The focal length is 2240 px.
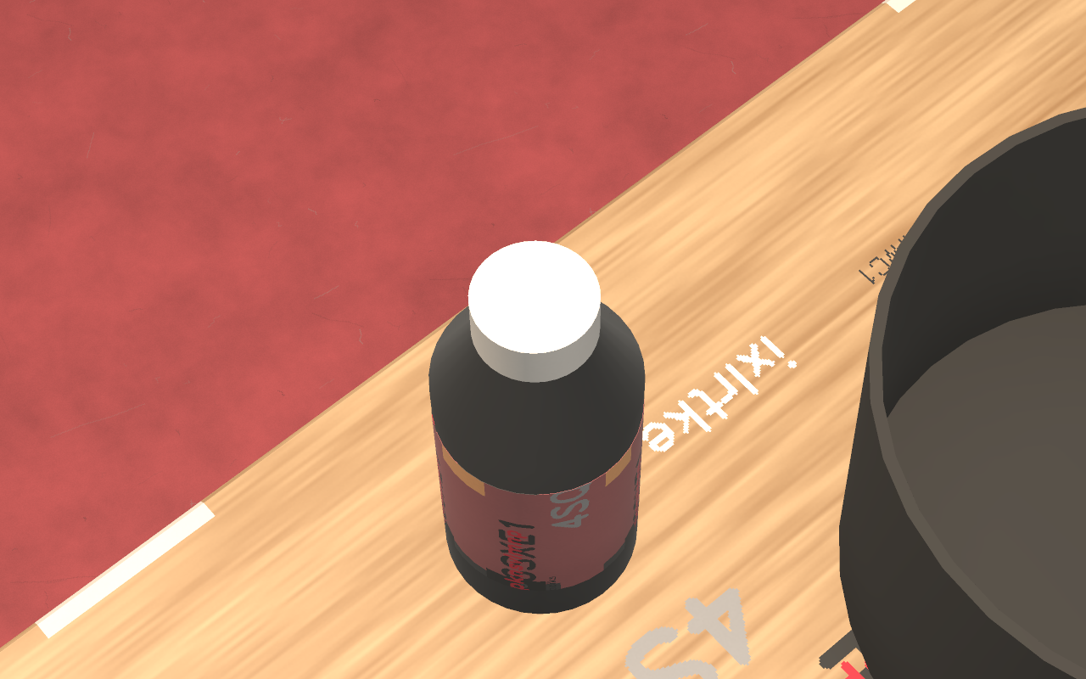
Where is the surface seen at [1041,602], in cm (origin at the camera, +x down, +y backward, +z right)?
(6.9, -58.9, 13.1)

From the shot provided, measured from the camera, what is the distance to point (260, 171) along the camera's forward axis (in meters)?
1.588

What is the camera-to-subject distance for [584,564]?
573 millimetres

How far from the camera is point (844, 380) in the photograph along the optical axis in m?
0.629

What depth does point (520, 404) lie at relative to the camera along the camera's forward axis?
0.514 metres

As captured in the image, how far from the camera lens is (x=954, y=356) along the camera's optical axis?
24.71 inches

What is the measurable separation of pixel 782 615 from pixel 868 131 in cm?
16.1

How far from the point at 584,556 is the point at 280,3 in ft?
3.794

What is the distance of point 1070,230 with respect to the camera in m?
0.601

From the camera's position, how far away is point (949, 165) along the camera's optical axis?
66.6 centimetres

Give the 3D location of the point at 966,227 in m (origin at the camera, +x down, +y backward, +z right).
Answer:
(-0.028, -0.571, 0.108)

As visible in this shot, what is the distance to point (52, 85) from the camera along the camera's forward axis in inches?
64.14

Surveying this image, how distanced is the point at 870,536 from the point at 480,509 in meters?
0.095

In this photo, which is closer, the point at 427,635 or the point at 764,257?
the point at 427,635

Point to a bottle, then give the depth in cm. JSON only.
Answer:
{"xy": [538, 432], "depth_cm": 51.8}

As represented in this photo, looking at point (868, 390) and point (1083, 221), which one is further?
point (1083, 221)

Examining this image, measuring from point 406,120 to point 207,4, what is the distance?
0.186 meters
